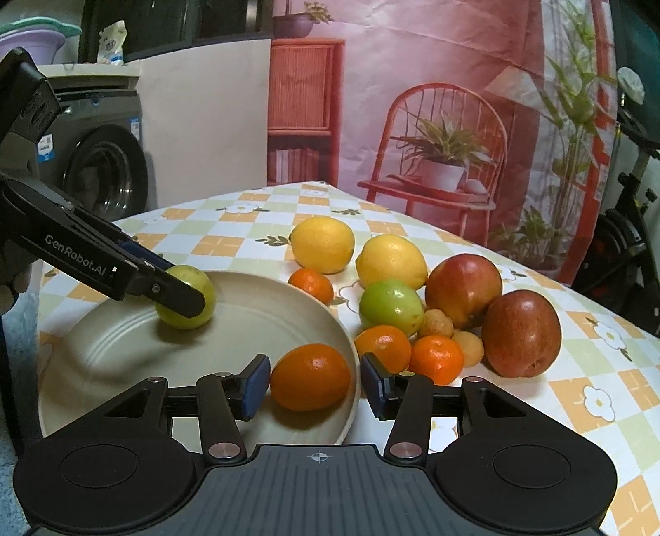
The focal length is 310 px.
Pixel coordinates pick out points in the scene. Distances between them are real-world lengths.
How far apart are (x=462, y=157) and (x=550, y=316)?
798 mm

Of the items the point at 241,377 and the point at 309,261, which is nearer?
the point at 241,377

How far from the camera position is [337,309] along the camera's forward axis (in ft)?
0.844

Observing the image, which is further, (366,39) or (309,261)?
(366,39)

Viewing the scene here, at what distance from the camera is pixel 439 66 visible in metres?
0.652

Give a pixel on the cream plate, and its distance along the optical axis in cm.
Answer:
(123, 354), 18.2 cm

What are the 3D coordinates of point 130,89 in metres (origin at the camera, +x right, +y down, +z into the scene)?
(-0.795, -0.850, 0.933)

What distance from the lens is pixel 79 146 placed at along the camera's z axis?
2.241 ft

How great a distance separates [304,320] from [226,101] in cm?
114.9

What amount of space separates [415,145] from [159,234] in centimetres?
73.3

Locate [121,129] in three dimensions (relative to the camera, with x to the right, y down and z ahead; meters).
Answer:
(-0.728, -0.593, 0.869)

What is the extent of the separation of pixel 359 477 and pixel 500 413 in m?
0.047

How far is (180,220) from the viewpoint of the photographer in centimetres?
42.3

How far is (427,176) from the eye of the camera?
32.84 inches

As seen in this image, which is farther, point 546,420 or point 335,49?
point 335,49

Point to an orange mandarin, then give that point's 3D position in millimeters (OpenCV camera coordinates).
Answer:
(310,377), at (-2, 38, 128)

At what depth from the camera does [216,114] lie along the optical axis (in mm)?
1039

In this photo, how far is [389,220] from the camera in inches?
18.72

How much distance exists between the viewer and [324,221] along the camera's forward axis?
0.292 metres
